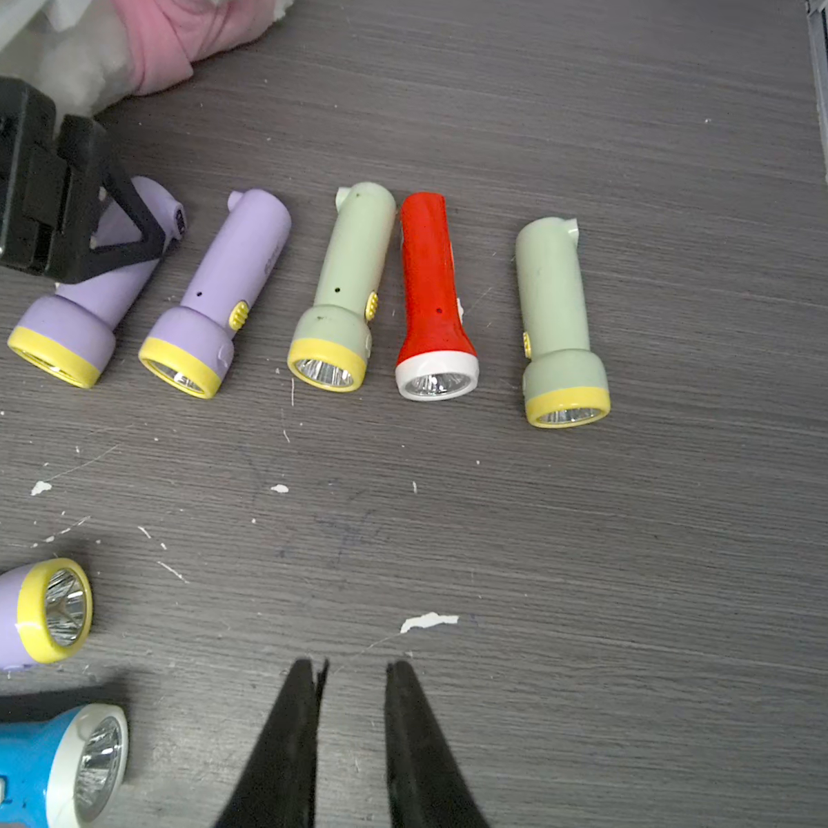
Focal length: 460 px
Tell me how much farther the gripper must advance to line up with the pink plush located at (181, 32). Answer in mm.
Roughly 273 mm.
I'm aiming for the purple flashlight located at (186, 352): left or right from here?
Left, that's it.
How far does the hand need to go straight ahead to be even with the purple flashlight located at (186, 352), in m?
0.169 m in the pointing direction.
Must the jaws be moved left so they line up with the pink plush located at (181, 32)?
yes
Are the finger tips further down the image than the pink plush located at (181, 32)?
Yes.
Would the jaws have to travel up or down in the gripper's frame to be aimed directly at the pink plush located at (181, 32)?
It's up in the gripper's frame.
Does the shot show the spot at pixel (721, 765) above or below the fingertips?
In the shot, the spot at pixel (721, 765) is below the fingertips.
